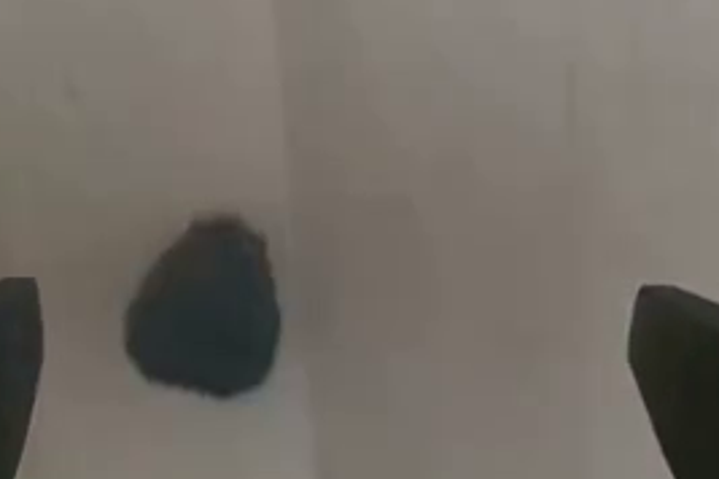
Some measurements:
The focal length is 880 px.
Let me know whether the dark berry exceeds 1 cm in width.

yes

